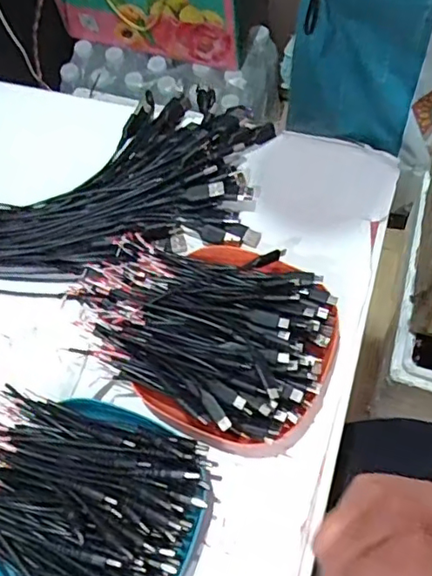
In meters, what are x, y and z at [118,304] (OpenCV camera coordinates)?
(-0.069, 0.011, 0.412)

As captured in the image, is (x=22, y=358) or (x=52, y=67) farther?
(x=52, y=67)

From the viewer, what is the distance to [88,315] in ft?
1.386

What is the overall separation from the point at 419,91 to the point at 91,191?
50.0 cm

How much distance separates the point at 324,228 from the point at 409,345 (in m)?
0.325

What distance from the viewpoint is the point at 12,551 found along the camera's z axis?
35.6 cm

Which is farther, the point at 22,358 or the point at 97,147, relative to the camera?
the point at 97,147

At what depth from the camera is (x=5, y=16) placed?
2.779ft

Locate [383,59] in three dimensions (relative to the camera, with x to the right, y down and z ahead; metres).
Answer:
(0.217, -0.295, 0.731)

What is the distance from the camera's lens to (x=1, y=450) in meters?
0.388

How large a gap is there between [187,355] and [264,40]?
78.2cm

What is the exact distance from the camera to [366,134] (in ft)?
2.829

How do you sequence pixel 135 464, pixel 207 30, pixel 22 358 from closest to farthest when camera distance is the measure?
pixel 135 464 < pixel 22 358 < pixel 207 30

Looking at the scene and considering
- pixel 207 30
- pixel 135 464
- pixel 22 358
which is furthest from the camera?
pixel 207 30

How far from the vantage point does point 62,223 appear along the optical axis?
0.493m

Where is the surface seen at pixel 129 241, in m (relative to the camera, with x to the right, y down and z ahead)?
(-0.066, -0.036, 0.444)

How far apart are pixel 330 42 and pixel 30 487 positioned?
2.015 ft

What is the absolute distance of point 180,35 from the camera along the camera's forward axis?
3.028ft

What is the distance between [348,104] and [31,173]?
52.4 centimetres

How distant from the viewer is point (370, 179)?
497 millimetres

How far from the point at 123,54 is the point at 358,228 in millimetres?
687

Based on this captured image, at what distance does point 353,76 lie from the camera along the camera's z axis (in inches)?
30.04

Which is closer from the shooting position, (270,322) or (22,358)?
(270,322)
